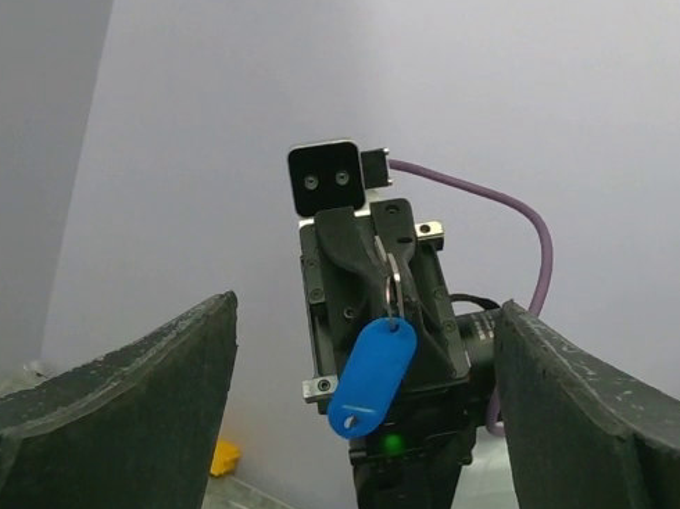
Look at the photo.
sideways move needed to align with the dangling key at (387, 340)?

About 0.2 inches right, I think.

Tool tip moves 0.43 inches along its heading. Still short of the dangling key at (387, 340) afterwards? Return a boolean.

True

